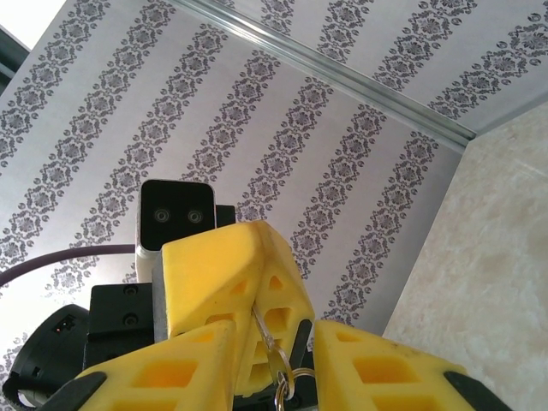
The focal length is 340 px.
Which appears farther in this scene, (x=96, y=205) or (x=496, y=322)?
(x=96, y=205)

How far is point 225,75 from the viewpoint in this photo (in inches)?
29.80

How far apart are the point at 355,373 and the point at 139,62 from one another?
84.1 cm

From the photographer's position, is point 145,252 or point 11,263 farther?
point 11,263

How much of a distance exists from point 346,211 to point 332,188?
58 millimetres

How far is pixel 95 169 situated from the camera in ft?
2.36

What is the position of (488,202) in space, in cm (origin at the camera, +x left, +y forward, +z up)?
(-33.5, 52.1, 1.0)

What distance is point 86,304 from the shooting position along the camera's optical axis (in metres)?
0.69

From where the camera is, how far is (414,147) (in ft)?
2.47

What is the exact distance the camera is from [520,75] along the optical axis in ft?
1.77

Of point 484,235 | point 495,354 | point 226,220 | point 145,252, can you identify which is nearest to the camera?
point 145,252

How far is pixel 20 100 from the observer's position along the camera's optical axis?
73.2 cm

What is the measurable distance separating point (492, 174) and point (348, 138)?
299 mm

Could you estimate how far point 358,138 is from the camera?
75.2 centimetres

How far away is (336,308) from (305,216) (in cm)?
20.5

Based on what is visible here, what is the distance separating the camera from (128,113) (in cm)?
73.8

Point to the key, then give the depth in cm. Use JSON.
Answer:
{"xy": [267, 342], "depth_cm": 11.1}

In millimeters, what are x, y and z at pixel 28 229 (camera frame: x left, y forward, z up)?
(515, 699, -43)
